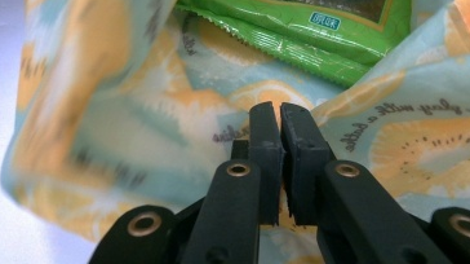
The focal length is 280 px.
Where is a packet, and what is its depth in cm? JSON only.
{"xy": [316, 8], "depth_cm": 12.8}
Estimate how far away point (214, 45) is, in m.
0.140
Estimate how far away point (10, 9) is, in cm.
15.9
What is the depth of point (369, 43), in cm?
11.8
